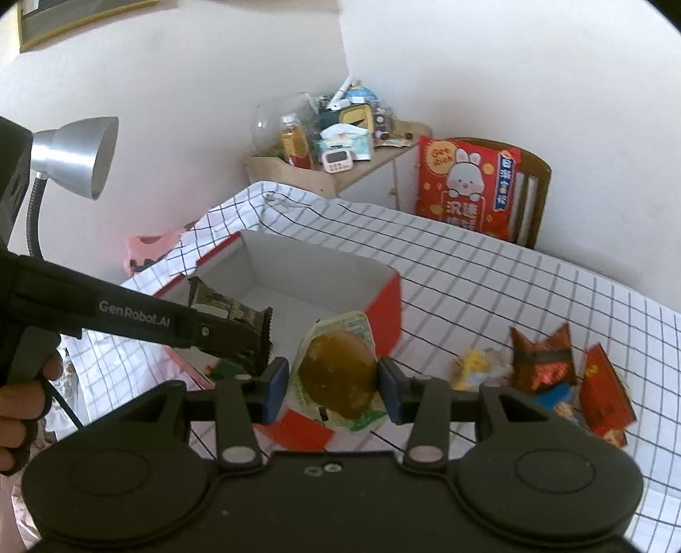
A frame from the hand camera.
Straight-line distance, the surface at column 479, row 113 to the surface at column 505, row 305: 82.5 centimeters.
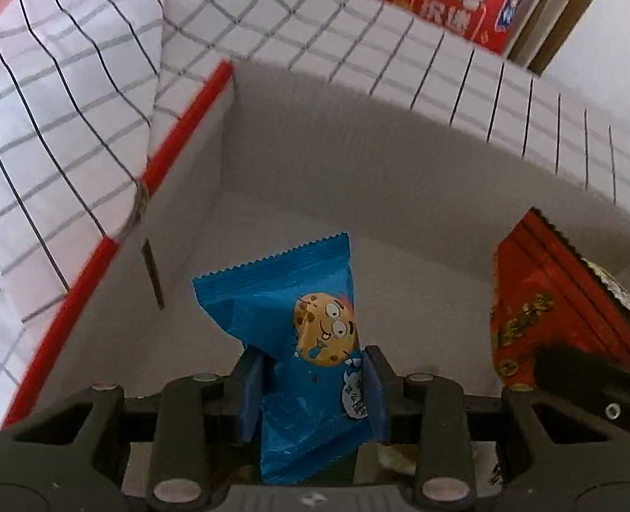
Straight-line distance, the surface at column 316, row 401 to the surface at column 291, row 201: 17.8 centimeters.
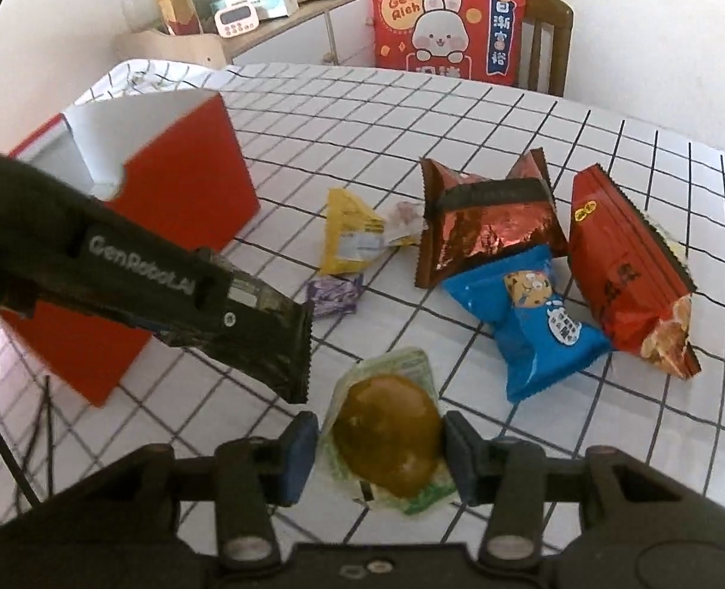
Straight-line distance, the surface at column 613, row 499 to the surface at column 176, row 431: 22.5 centimeters.
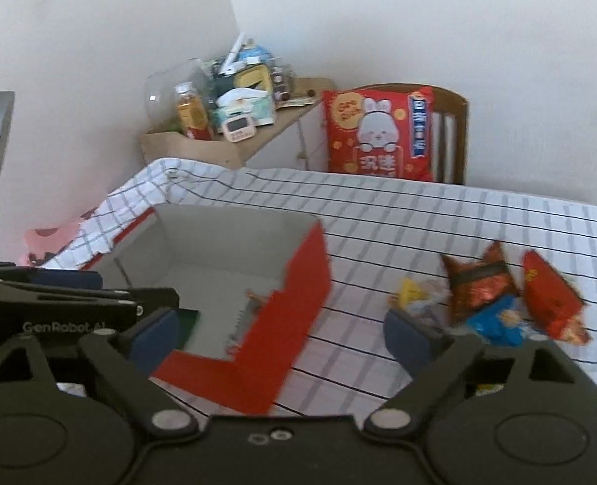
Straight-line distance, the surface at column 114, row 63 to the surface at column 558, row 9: 126.0 centimeters.
